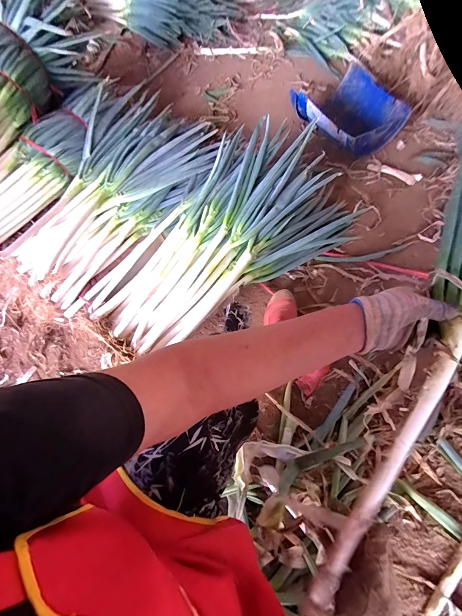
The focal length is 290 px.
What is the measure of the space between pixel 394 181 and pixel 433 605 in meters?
1.257

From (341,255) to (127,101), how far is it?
111.2 centimetres

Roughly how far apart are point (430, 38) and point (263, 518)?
1.910 m

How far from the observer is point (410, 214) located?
1.074m

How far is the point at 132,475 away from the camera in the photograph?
0.358m

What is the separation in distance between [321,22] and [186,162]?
150.7 cm

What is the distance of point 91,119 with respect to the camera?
3.848 feet

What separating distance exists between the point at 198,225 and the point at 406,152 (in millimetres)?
1029

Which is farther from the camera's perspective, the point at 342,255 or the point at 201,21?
the point at 201,21

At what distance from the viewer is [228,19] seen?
182.9 centimetres

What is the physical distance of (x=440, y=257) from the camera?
41.9 cm

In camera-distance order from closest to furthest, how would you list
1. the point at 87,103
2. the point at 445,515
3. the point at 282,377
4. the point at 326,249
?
the point at 282,377, the point at 445,515, the point at 326,249, the point at 87,103

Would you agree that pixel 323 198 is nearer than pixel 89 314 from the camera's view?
No

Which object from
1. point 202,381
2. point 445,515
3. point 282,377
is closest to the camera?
point 202,381

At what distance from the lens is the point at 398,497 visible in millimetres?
666

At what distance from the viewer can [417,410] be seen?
0.358 meters

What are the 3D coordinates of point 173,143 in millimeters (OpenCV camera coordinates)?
(-219, -623, 1107)

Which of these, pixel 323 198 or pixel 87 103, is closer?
pixel 323 198

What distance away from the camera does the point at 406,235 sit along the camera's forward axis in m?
1.022

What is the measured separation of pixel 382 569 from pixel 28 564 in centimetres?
34.2

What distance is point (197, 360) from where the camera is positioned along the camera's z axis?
29.6cm

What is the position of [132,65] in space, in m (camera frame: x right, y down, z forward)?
(-0.600, -1.470, 1.779)

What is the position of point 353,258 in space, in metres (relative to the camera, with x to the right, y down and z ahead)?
(0.410, -0.167, 0.979)
